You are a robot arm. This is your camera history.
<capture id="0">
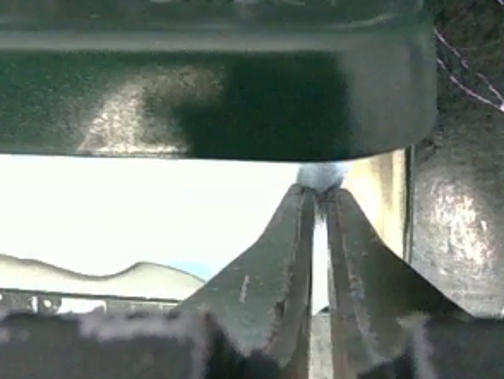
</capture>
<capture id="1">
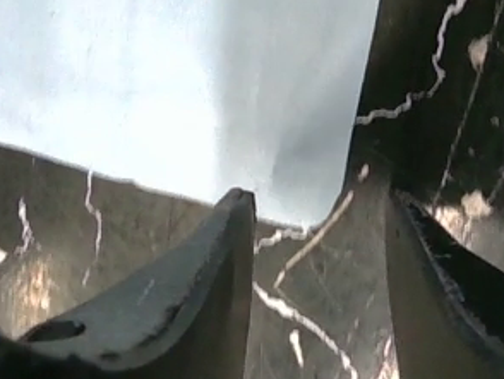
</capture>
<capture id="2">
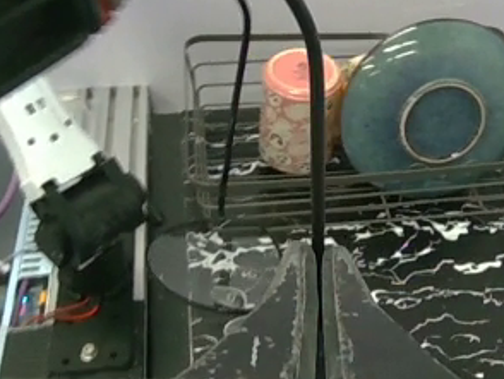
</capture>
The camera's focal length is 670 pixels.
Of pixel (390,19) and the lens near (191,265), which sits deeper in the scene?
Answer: Pixel (390,19)
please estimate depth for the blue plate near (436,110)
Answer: 28.5 inches
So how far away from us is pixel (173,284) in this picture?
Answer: 28.4 inches
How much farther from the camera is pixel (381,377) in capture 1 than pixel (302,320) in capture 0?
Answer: 3.8 inches
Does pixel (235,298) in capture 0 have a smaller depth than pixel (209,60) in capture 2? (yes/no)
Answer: Yes
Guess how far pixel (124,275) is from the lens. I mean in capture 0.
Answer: 7.2 inches
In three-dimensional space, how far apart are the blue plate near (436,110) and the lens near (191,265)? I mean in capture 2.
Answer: 12.4 inches
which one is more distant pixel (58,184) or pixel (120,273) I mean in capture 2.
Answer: Pixel (120,273)
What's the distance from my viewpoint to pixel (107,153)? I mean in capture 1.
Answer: 6.9 inches
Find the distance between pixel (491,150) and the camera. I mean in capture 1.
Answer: 5.6 inches
